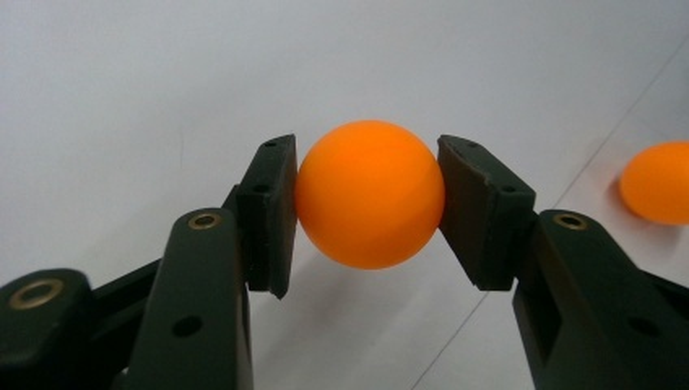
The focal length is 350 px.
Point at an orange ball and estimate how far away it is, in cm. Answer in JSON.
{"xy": [654, 181], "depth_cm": 16.1}
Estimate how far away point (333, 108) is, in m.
0.183
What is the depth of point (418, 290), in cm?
14.8
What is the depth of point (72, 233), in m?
0.138
